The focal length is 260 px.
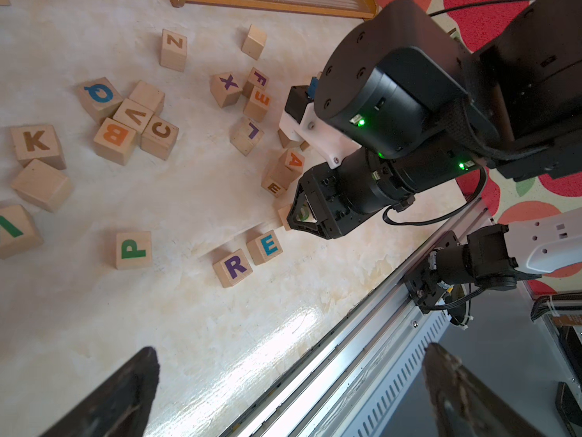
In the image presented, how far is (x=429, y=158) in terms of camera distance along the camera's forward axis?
0.623 ft

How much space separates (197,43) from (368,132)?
341 millimetres

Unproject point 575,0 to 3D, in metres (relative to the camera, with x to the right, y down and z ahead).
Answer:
(0.145, -0.104, 0.132)

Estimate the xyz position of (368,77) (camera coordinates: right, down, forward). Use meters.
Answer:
(0.042, -0.072, 0.140)

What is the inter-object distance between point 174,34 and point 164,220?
0.227 m

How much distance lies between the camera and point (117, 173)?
11.03 inches

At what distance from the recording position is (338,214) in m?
0.251

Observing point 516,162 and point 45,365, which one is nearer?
point 516,162

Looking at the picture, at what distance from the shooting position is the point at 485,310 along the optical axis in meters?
0.559

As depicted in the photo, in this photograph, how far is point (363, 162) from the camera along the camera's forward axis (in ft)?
0.763

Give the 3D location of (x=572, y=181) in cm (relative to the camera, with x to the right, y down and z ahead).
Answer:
(59.4, -7.5, 56.1)

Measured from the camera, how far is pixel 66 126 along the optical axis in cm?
26.6

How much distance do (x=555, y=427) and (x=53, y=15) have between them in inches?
42.30

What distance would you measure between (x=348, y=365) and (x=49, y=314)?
0.339 m

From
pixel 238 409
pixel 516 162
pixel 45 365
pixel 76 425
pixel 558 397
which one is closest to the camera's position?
pixel 76 425

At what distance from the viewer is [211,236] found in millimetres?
314

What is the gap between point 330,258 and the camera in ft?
1.298

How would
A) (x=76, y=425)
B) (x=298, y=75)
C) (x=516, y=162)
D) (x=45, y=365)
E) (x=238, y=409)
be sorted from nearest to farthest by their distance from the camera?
(x=76, y=425) → (x=516, y=162) → (x=45, y=365) → (x=238, y=409) → (x=298, y=75)

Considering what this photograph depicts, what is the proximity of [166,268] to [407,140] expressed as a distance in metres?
0.257

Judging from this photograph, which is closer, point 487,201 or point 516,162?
point 516,162

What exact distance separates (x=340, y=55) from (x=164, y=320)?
27.3 centimetres

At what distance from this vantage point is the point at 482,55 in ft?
0.579

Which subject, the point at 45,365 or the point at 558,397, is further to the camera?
the point at 558,397
